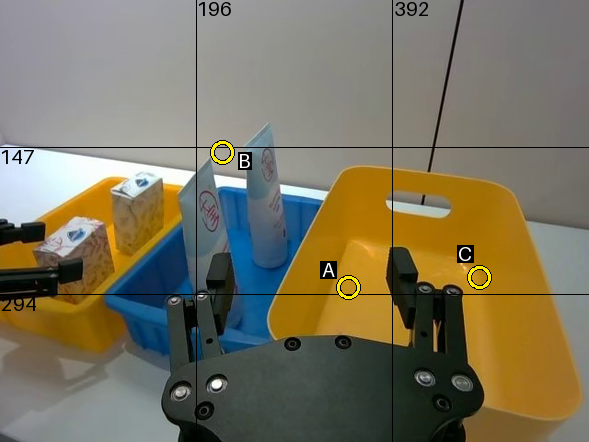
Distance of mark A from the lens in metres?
0.423 meters

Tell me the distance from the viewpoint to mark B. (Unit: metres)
0.685 meters

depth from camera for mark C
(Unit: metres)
0.423 meters

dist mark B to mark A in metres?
0.388 meters

